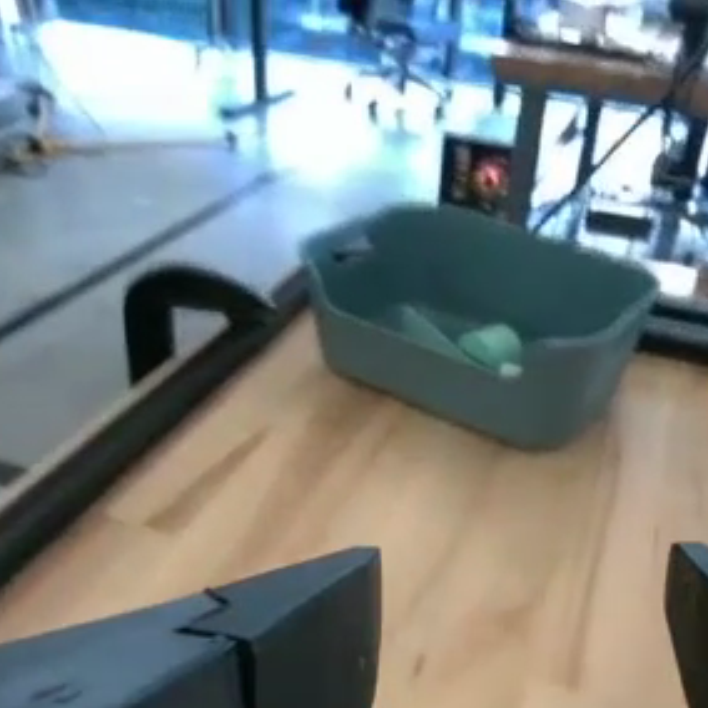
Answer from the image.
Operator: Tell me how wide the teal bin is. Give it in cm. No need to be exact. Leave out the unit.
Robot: 21
